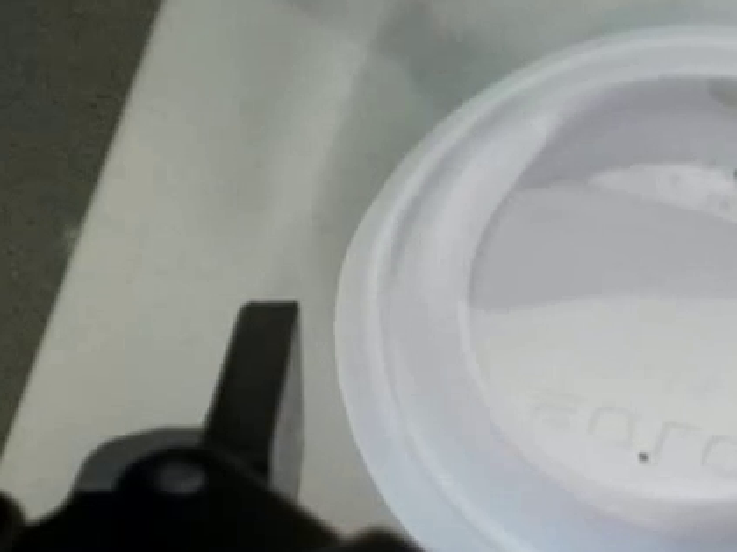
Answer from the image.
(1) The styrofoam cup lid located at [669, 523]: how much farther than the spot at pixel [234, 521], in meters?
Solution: 0.082
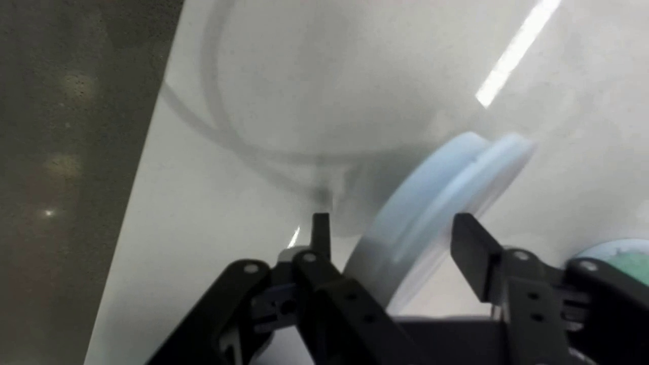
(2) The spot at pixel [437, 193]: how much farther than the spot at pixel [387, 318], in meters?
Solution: 0.046
